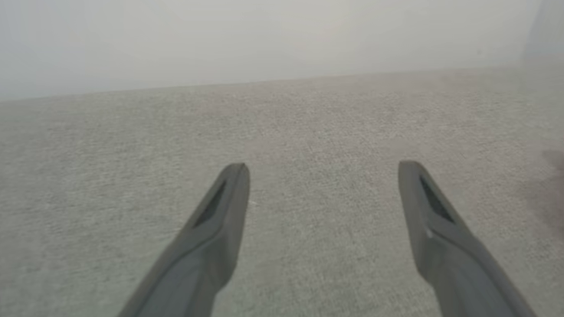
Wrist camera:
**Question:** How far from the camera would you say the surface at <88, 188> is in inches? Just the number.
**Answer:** 8.7

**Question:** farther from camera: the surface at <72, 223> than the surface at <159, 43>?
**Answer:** no

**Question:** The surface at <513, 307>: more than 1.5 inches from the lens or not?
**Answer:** yes

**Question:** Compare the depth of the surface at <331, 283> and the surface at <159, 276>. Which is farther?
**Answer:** surface at <331, 283>

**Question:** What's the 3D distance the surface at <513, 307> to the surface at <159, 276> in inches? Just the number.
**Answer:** 2.4

